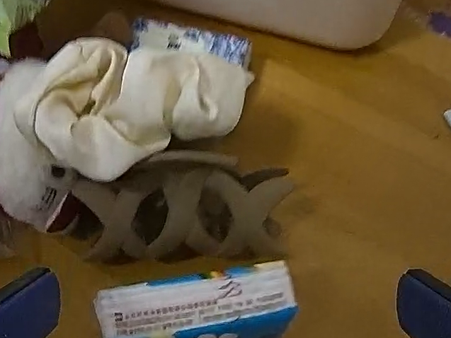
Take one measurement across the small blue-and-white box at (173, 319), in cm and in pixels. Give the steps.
Actual size ≈ 6.5 cm
Edges: (101, 332), (295, 299)
Apparent size = √((295 − 101)² + (332 − 299)²) = 197 px
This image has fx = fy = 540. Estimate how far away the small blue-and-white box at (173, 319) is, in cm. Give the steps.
Depth = focal length × actual size / apparent size = 540 × 6.5 / 197 = 17.8 cm
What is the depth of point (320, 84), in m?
0.28
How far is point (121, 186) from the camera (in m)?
0.19
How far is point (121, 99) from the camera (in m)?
0.18
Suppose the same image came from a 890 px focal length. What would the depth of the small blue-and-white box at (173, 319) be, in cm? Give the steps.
Depth = focal length × actual size / apparent size = 890 × 6.5 / 197 = 29.4 cm
